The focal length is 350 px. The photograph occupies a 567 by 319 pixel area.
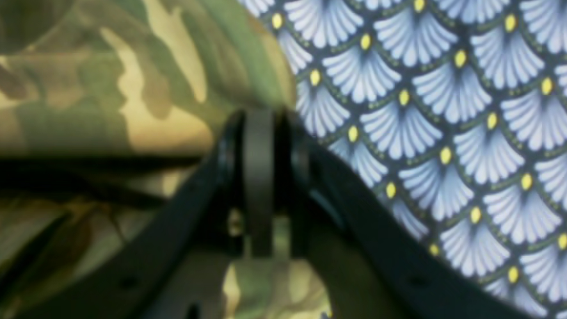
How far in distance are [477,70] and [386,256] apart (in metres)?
0.121

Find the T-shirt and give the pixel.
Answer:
(27,59)

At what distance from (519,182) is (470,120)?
34 mm

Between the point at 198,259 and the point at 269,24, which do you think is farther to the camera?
the point at 269,24

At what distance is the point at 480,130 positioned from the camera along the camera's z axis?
0.493ft

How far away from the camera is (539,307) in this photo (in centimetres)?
15.3

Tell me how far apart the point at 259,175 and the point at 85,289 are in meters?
0.049

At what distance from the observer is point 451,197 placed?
15.0 cm

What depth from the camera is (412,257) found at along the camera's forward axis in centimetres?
6.4

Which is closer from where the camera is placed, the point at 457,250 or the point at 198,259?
the point at 198,259

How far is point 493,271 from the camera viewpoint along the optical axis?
0.152 m

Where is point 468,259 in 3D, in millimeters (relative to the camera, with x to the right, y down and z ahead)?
(79, 43, 151)

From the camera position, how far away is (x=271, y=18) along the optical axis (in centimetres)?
14.7

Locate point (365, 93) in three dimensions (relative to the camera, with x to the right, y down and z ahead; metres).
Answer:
(0.034, -0.027, 0.148)

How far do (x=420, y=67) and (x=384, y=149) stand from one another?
38mm

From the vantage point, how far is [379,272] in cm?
6.1

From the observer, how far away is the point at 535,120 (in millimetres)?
151

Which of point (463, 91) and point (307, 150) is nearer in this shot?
point (307, 150)
